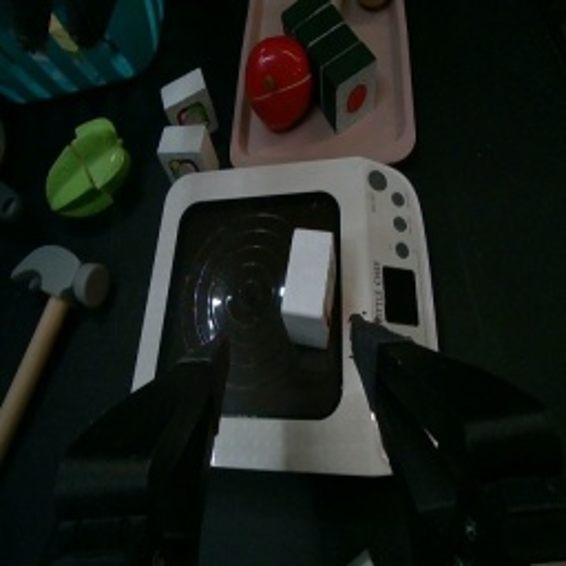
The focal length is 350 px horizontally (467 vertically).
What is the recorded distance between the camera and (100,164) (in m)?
0.278
